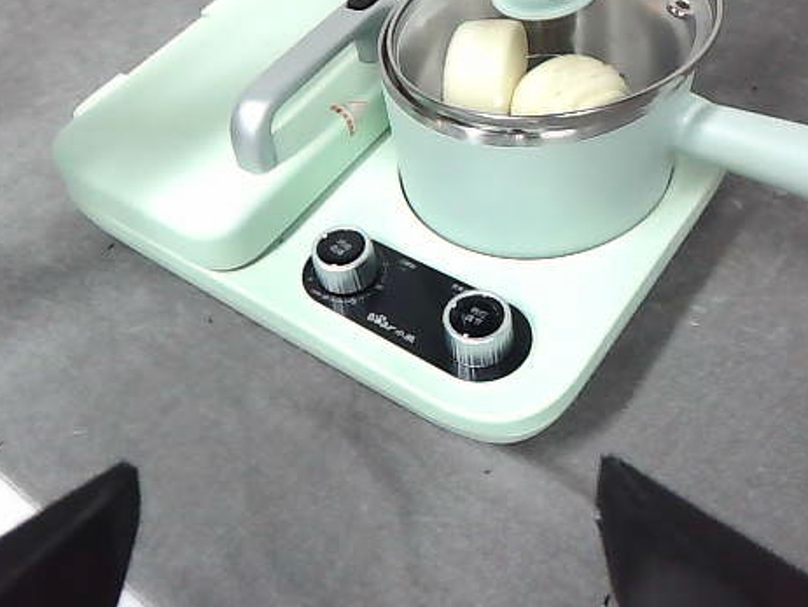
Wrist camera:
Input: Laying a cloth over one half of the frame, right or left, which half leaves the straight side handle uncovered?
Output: left
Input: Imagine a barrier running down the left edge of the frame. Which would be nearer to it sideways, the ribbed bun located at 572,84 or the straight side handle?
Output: the ribbed bun
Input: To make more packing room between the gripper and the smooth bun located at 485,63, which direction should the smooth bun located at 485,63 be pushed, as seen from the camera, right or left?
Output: right
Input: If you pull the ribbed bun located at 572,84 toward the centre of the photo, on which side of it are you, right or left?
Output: left
